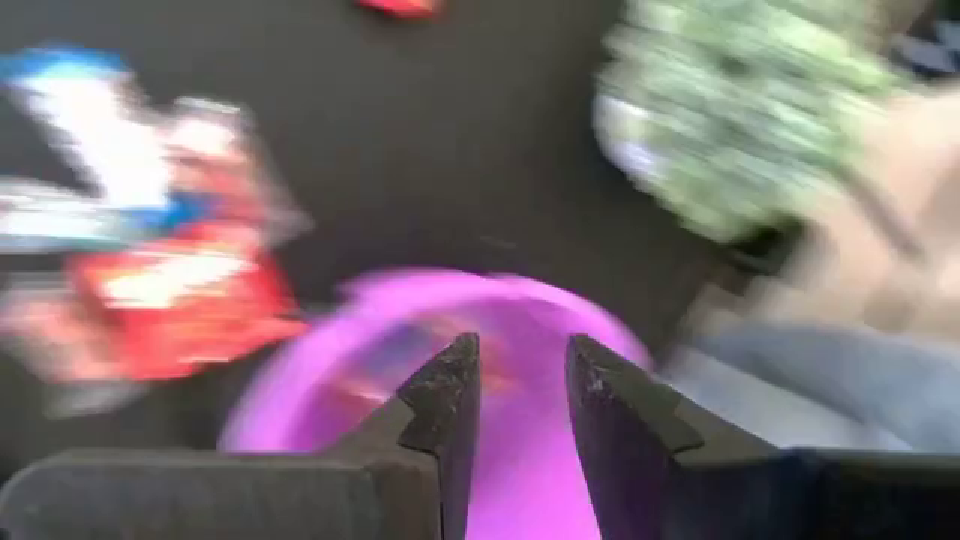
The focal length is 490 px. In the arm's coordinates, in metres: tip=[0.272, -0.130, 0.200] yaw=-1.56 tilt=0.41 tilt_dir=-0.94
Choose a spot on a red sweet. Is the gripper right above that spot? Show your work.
Red sweet: pixel (188, 293)
Going straight down, the gripper lands at: (389, 268)
Gap right in the image ~ -0.111 m
Gap up in the image ~ -0.009 m
Image right, in the arm's axes = (cos(yaw), sin(yaw)) = (cos(-1.56), sin(-1.56)) = (0.011, -1.000)
Image up, in the arm's axes = (-sin(yaw), cos(yaw)) = (1.000, 0.011)
Move = gap right * image right + gap up * image up = -0.111 * (0.011, -1.000) + (-0.009) * (1.000, 0.011) = (-0.010, 0.111) m
Target = tip + move = (0.272, -0.130) + (-0.010, 0.111) = (0.262, -0.019) m
Length of the move = sqrt((-0.010)**2 + 0.111**2) = 0.111 m
Lined up (within 0.02 m)? 0.111 >= 0.02, so no
